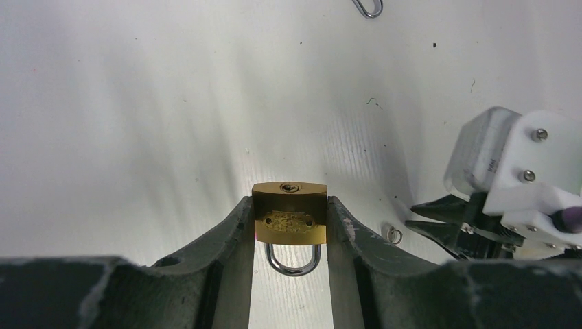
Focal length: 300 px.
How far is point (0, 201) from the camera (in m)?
0.178
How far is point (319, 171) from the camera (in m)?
0.255
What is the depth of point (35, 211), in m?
0.184
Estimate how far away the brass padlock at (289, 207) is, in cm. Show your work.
Physical size: about 3.1 cm
Opposite edges: (289, 181), (289, 244)
Size in the image = 244 - 181 = 63 px
Depth = focal length * physical size / size in the image = 300 * 3.1 / 63 = 14.8 cm
